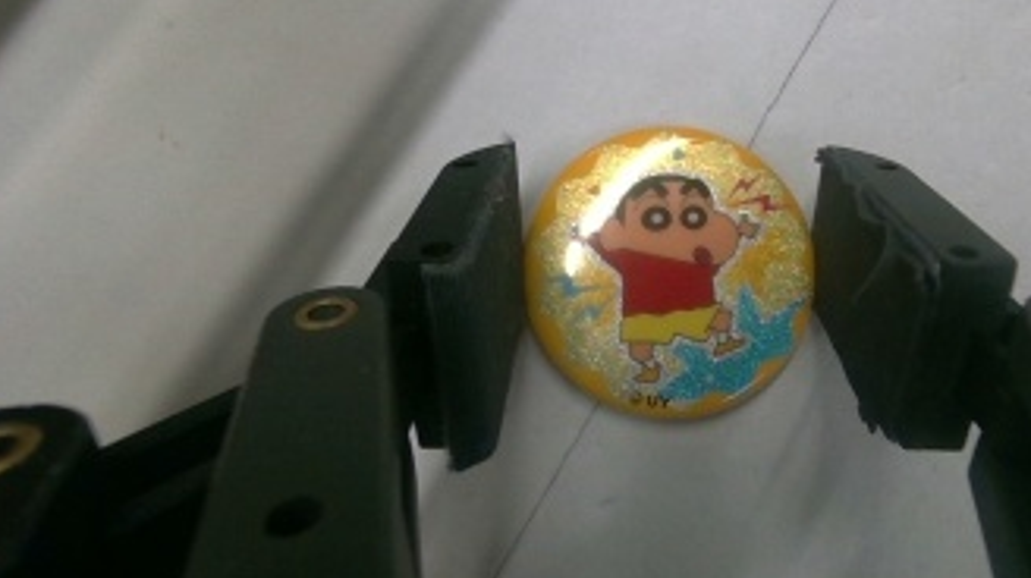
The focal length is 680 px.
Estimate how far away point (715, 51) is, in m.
0.11
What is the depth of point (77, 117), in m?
0.11
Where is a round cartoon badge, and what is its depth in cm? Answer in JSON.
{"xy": [671, 243], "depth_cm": 9.3}
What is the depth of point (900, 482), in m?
0.10
